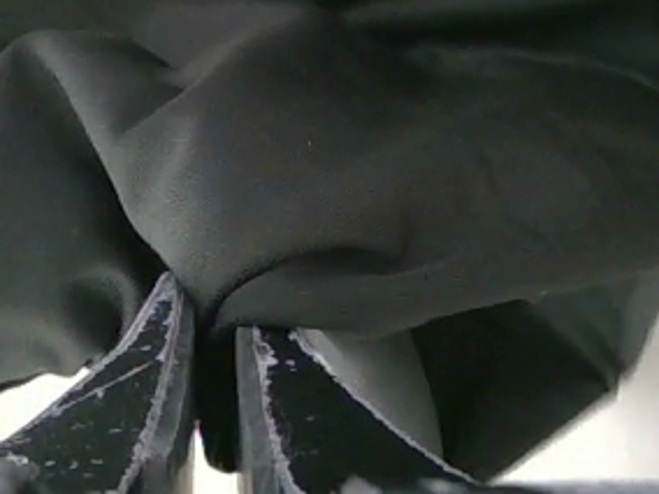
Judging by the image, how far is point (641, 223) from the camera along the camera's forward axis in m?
0.179

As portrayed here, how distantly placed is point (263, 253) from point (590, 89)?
0.325 feet

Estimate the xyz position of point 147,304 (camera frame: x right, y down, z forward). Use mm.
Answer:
(-25, 8, 125)

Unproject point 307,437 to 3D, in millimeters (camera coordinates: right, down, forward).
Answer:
(-2, 17, 84)

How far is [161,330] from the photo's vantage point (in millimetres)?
114

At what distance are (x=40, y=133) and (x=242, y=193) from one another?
0.059 m

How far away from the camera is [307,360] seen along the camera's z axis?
106 millimetres

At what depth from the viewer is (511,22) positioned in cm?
21.7

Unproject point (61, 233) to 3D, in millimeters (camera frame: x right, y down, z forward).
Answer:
(-51, -3, 170)

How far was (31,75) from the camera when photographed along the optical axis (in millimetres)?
181

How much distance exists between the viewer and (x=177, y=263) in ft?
0.448

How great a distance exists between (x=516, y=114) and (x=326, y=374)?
0.103 metres

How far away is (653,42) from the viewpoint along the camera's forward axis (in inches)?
8.21

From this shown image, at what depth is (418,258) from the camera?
0.153 metres

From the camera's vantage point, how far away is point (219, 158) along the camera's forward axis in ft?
0.477

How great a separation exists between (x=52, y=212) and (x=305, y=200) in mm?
57

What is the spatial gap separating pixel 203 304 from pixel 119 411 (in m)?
0.044
